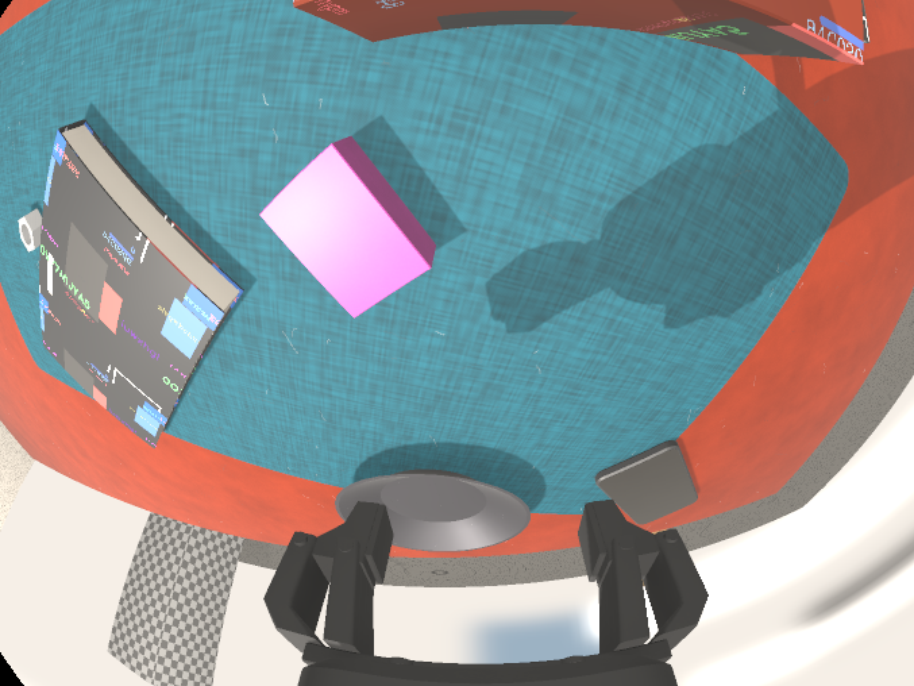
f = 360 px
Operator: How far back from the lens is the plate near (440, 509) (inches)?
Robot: 10.9 in.
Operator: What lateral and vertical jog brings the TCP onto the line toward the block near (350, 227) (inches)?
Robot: Left 1.8 in, up 3.5 in.
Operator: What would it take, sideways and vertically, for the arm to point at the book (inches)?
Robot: Left 7.4 in, up 3.0 in.
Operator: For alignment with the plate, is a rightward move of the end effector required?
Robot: No.
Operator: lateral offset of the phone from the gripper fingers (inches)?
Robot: Right 5.5 in.
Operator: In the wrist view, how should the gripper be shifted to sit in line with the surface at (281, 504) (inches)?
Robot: Left 8.0 in, down 6.6 in.
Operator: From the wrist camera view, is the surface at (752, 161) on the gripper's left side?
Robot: No.
